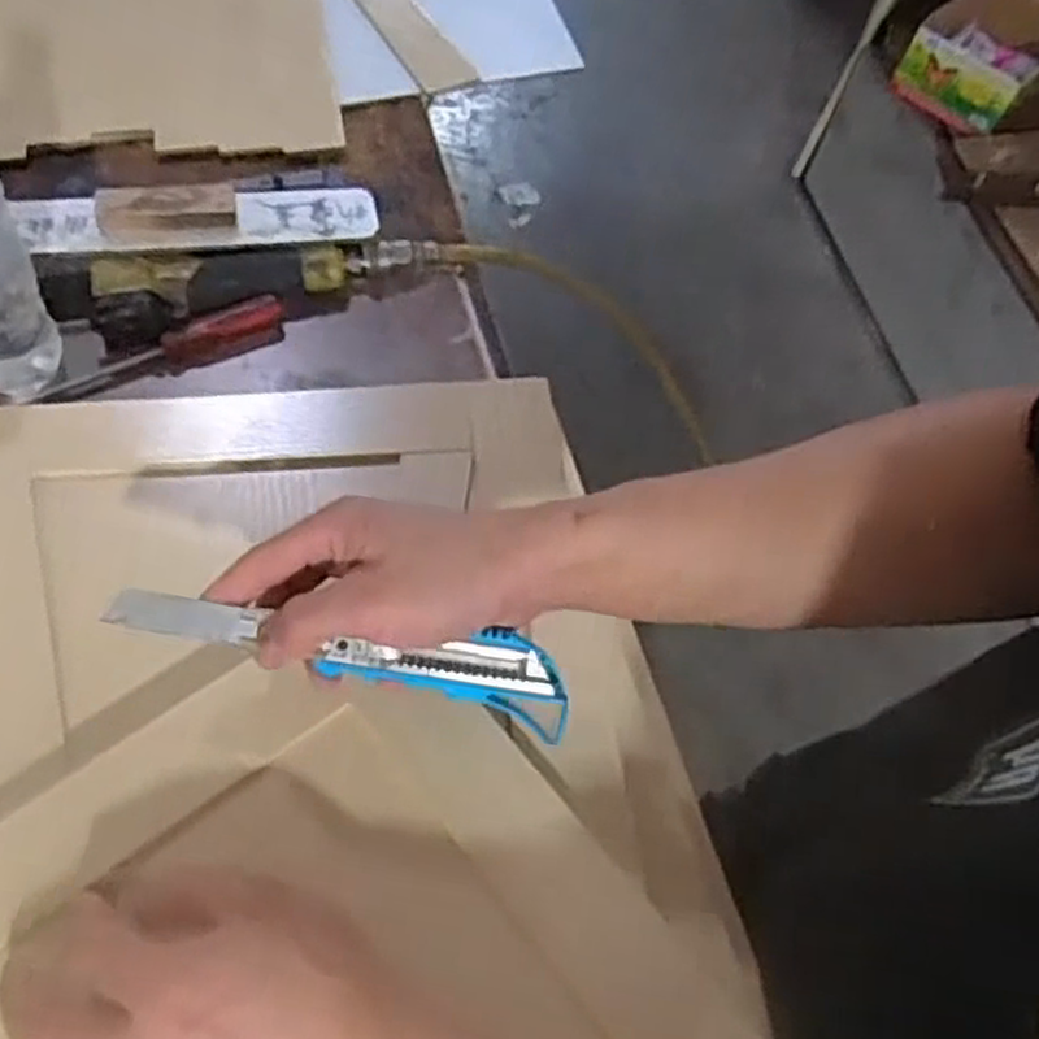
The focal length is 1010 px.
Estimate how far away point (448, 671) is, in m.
0.435
